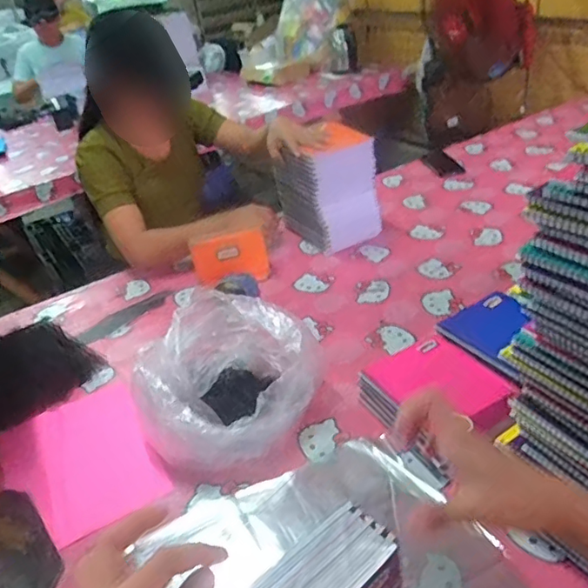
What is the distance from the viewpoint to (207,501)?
2.534 feet

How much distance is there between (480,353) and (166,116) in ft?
3.321

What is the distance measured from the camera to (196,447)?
0.771 m

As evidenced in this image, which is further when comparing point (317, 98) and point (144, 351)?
point (317, 98)

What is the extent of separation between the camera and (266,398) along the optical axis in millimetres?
813

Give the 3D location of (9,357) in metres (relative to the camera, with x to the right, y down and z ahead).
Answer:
(-0.528, 0.118, 1.041)

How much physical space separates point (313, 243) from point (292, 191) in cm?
13.6

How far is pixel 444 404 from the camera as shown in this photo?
0.462 m

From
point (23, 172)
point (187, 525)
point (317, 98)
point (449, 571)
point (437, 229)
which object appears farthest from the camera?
point (317, 98)

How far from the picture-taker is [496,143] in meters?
1.765

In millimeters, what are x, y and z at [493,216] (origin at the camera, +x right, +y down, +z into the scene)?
(489, -191, 1375)

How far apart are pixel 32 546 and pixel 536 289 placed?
0.696 m

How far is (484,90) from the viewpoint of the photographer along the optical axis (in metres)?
2.474

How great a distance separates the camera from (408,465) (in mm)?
765

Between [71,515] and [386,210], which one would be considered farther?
[386,210]

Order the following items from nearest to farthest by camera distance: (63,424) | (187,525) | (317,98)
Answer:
(187,525) → (63,424) → (317,98)

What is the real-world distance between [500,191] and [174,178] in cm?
87.8

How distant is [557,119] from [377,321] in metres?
1.331

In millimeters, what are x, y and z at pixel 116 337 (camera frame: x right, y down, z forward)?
(-360, 87, 1136)

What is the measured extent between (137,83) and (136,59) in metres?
0.056

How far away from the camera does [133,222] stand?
1.297 meters

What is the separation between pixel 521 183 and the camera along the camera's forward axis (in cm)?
152.2

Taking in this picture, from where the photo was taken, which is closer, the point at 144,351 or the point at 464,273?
the point at 144,351
